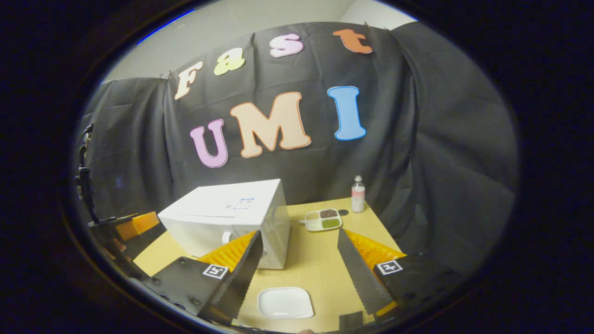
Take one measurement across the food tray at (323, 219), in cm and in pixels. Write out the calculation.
True size ≈ 16.7 cm
Edge pixels: (303, 222), (341, 218)
Size in pixels = √((341 − 303)² + (222 − 218)²) = 38 px
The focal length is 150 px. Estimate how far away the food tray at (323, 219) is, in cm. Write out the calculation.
Distance from the camera = focal length × true size / size in pixels = 150 × 16.7 / 38 = 65.9 cm
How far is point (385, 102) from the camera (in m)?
0.60
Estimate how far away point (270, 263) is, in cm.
34.3
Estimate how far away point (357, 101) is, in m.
0.63
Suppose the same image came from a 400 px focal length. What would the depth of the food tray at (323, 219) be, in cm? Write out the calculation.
Distance from the camera = focal length × true size / size in pixels = 400 × 16.7 / 38 = 175.8 cm
